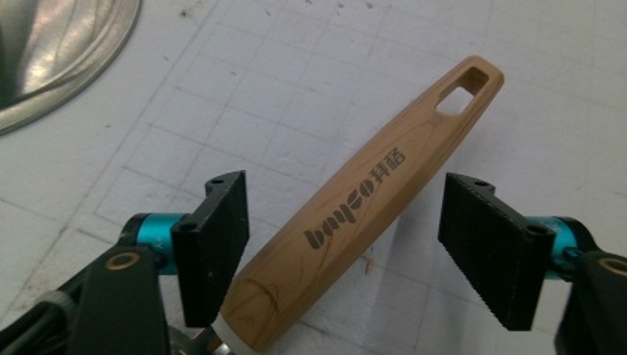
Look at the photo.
**Question:** Taking depth into account, what's the distance between the point at x=55, y=122 and the wooden handle seen at x=363, y=203 in m? A rough figure will do. Number only.
**Answer:** 0.13

**Question:** Which object, the point at x=598, y=185 or the wooden handle seen at x=363, y=203, has more distance to the camera?
**Answer:** point at x=598, y=185

**Question:** does the point at x=111, y=53 sit further than 0.06 m away from the lens
**Answer:** yes

**Question:** Report the depth value at the point at x=216, y=25. Answer in m. A rough figure will do. Number only.
**Answer:** 0.15

**Question:** Give me the direct distance from the point at x=435, y=65 to the point at x=111, y=53. Answer in m. A rough figure will do. Number only.
**Answer:** 0.14

